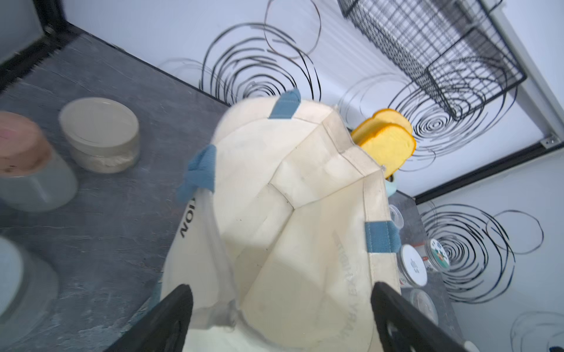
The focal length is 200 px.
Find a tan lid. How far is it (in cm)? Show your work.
Position in the image: (99, 128)
Edge pixels: (96, 155), (101, 98)
Span in the image = √((101 − 96)² + (155 − 98)²) = 57 px
Actual span ≈ 8.0 cm
Depth = focal length × actual span / span in the image = 200 × 8.0 / 57 = 28.1 cm
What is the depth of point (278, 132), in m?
0.28
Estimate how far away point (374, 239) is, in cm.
26.3
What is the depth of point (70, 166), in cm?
28.3
